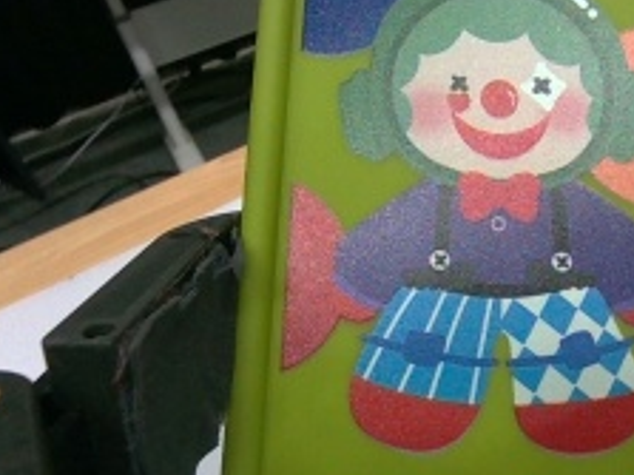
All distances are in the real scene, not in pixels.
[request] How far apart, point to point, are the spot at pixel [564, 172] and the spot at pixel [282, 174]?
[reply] 1.5 inches
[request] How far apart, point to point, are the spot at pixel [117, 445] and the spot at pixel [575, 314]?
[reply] 2.2 inches
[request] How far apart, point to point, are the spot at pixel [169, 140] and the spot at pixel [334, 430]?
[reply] 71.0 inches
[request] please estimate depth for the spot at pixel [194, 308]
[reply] 3.0 inches
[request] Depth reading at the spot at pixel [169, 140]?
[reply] 71.5 inches
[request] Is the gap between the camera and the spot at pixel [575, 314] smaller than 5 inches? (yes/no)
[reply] Yes
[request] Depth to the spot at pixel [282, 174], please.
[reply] 3.5 inches
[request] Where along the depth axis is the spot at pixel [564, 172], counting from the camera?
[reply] 3.2 inches
